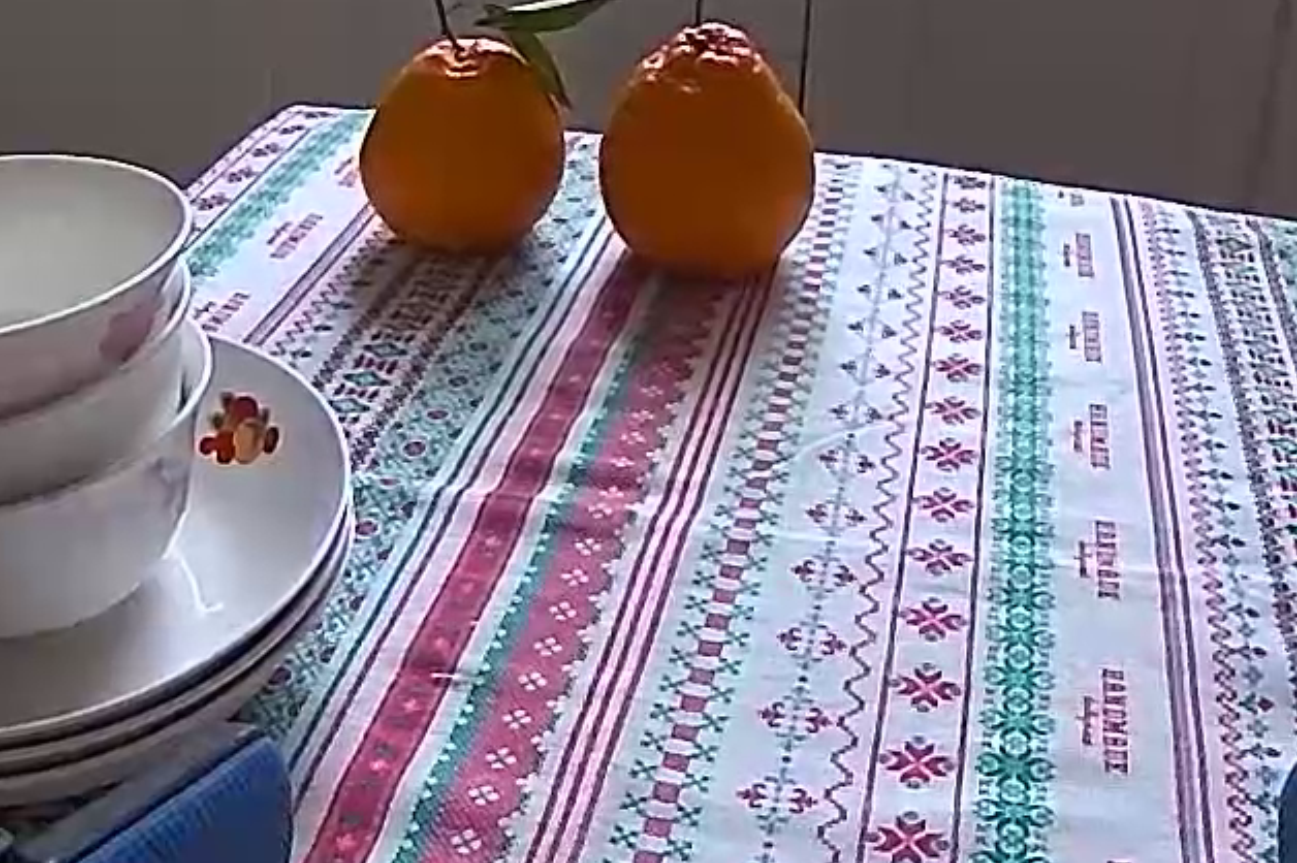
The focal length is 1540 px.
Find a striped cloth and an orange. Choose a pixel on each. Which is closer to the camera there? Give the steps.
Striped cloth: at (792, 707), depth ≈ 38.3 cm
Orange: at (711, 176), depth ≈ 55.2 cm
Depths: 38.3 < 55.2
Closer: striped cloth
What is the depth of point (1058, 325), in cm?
57.3
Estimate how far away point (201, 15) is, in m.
1.230
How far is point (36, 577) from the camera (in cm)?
32.1
